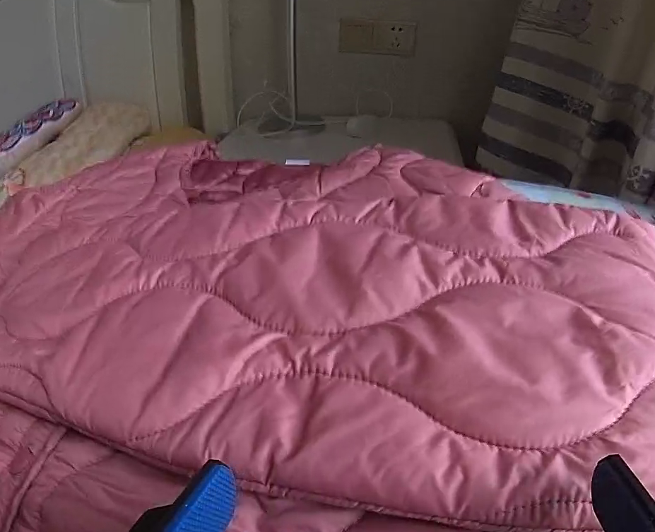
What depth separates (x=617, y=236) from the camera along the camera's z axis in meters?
0.19

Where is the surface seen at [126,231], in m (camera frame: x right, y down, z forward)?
(-0.120, -0.025, 0.241)

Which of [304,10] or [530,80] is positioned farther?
[304,10]

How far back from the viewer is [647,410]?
0.11 m

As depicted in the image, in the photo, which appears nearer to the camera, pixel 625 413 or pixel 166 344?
pixel 625 413

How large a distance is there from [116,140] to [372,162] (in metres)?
0.83

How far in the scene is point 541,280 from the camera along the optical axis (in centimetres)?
16.9

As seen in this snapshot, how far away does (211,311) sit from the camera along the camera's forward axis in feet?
0.57

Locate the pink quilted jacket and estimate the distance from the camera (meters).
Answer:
(341,336), 0.156 meters

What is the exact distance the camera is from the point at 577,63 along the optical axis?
0.56 meters

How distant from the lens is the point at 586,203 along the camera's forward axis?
32.9 centimetres

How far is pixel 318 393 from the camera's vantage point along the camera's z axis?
5.40 inches

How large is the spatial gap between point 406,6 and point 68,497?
103.1cm

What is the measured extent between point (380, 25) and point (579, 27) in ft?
1.56

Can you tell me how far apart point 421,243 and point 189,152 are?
0.882 feet

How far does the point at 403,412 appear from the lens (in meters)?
0.13

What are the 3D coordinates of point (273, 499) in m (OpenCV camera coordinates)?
(-0.020, 0.071, 0.122)
